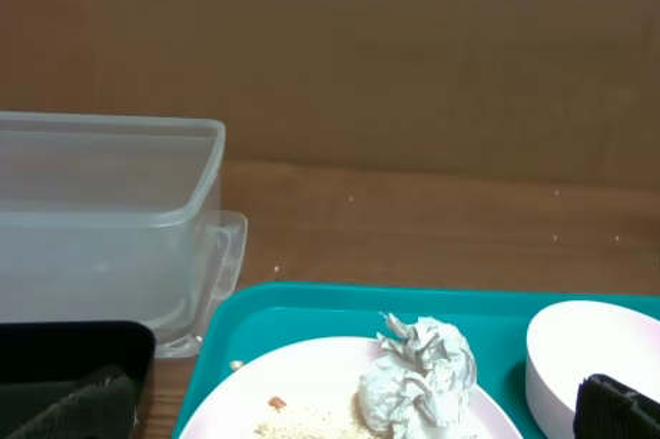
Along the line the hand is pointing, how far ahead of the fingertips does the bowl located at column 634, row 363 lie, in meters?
0.170 meters
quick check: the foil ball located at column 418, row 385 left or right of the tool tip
Right
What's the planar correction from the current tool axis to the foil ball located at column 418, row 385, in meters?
Right 0.034 meters / down 0.110 meters
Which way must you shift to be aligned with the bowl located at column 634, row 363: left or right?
Right
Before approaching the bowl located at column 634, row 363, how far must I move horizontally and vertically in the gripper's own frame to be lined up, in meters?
Right 0.189 meters / down 0.147 meters
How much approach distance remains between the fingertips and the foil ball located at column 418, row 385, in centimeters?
11.4 centimeters
